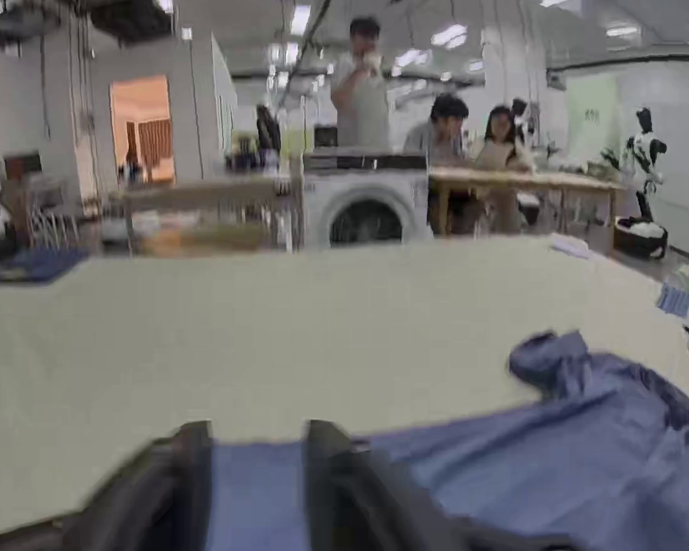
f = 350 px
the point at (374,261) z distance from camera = 95.2 centimetres.
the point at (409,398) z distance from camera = 42.9 centimetres.
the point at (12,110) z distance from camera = 321.8 centimetres.
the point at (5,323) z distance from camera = 47.4 centimetres.
